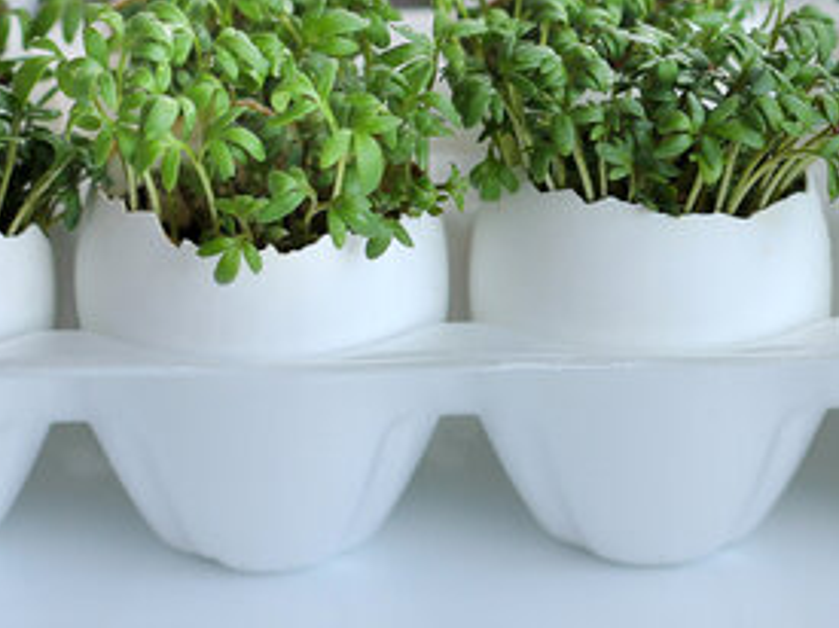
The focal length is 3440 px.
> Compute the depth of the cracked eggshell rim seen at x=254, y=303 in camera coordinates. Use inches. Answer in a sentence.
Relative to the camera, the cracked eggshell rim seen at x=254, y=303 sits at a depth of 14.8 in.
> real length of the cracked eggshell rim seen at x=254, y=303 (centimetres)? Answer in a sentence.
The actual length of the cracked eggshell rim seen at x=254, y=303 is close to 4.1 cm.
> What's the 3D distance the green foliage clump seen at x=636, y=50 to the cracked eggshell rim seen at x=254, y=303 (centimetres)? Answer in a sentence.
distance from the green foliage clump seen at x=636, y=50 to the cracked eggshell rim seen at x=254, y=303 is roughly 5.1 cm
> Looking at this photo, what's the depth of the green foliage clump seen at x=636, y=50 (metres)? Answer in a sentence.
In camera coordinates, the green foliage clump seen at x=636, y=50 has a depth of 0.387 m.
